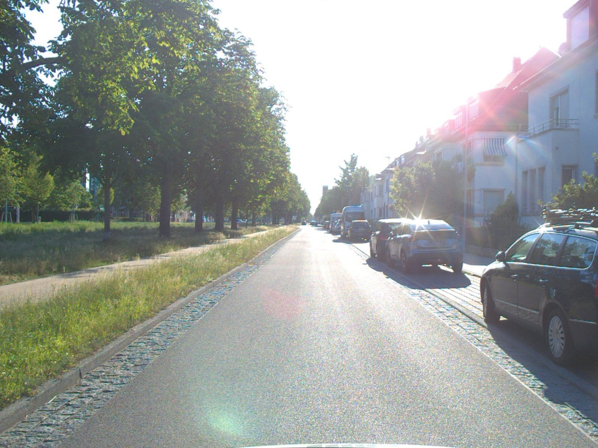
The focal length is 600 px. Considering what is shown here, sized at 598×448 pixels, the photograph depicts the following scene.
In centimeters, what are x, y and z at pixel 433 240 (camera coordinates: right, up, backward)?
(394, -47, -1758)

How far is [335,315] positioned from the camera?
9682 mm

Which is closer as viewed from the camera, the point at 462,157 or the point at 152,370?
the point at 152,370

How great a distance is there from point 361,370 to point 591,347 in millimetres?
2317

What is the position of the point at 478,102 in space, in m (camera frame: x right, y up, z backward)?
(11.93, 7.71, -39.52)

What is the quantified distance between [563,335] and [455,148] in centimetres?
3722

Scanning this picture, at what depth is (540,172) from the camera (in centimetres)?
2389

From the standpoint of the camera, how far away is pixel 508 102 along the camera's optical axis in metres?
37.7

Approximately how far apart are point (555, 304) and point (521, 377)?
1037 mm

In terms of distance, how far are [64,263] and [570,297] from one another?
524 inches

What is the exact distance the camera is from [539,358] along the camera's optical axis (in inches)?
273

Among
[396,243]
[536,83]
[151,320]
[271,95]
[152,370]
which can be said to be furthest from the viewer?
[271,95]

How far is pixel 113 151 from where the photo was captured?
2274 centimetres

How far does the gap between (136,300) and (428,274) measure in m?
10.5

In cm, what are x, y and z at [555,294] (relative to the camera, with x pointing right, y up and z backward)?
(290, -76, -673)

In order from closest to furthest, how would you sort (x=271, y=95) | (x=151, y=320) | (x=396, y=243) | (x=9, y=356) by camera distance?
(x=9, y=356) → (x=151, y=320) → (x=396, y=243) → (x=271, y=95)

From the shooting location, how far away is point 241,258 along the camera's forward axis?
2251 cm

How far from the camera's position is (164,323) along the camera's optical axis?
9.18m

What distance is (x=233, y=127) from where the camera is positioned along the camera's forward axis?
3406 cm

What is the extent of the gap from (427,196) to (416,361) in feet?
101

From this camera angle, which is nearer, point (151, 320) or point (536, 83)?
point (151, 320)

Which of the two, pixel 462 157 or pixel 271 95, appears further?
pixel 271 95

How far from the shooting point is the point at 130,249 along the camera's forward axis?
2138 cm
